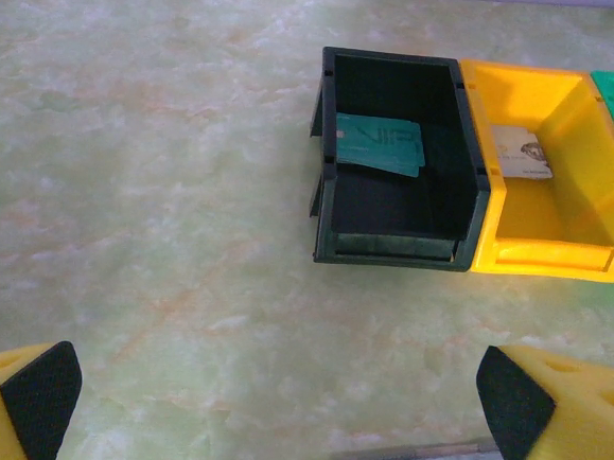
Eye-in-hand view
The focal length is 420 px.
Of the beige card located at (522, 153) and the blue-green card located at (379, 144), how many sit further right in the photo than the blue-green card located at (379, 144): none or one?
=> one
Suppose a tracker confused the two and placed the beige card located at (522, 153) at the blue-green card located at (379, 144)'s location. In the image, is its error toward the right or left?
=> left
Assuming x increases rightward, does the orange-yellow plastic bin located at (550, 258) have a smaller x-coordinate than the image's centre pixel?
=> no
